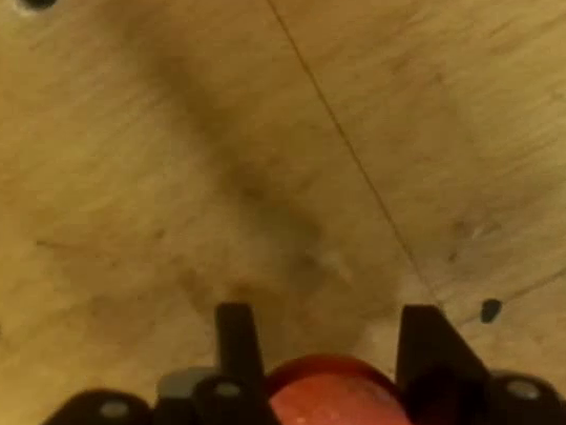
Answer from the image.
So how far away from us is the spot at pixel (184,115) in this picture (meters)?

0.170 meters

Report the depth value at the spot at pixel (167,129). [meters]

0.171 meters

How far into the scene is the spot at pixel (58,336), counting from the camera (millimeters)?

186 millimeters

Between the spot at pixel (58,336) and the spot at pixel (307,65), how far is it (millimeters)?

89 millimeters

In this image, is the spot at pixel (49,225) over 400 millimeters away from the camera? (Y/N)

N

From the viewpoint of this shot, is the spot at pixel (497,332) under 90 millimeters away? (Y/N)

N

